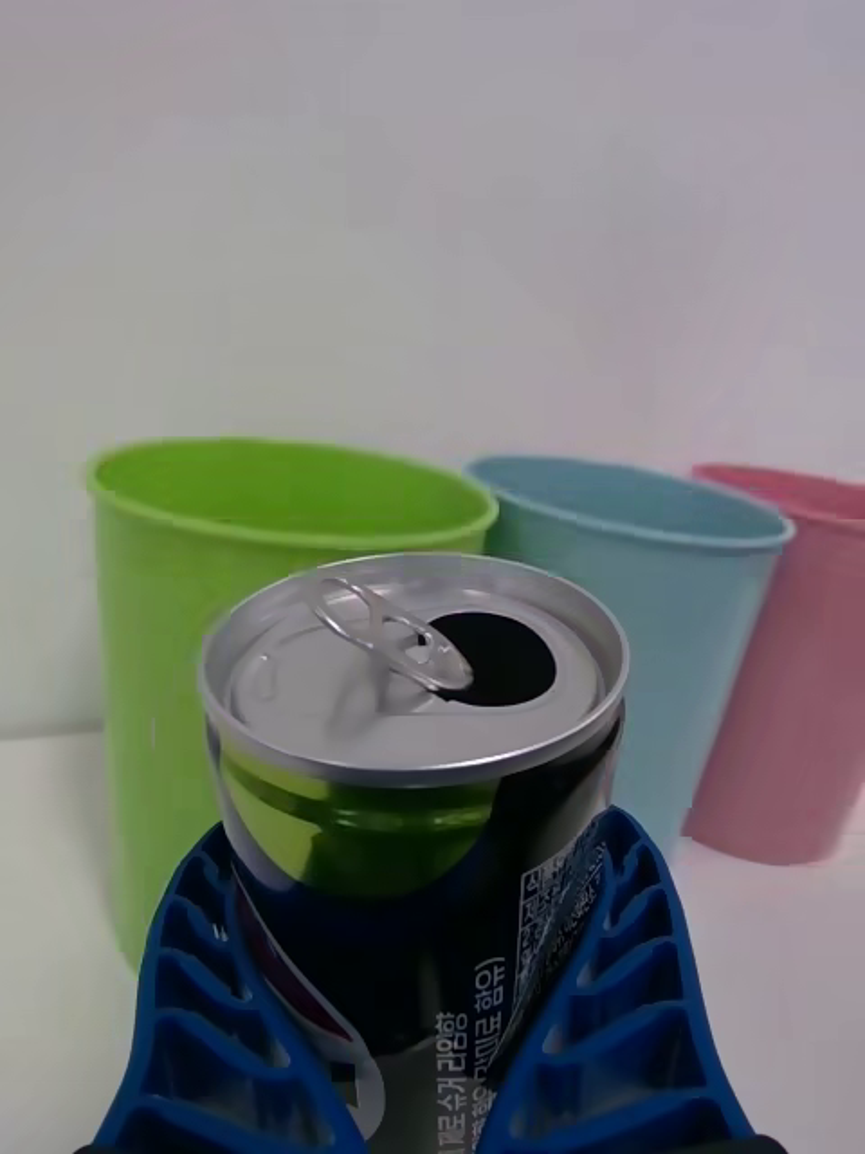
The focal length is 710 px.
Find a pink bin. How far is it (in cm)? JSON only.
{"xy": [788, 760], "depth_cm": 41.5}
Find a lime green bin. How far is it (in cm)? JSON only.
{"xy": [172, 543], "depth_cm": 21.9}
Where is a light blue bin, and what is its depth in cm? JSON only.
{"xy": [689, 583], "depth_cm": 29.1}
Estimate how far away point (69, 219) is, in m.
0.374
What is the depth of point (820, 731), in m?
0.406
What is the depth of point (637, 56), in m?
0.459
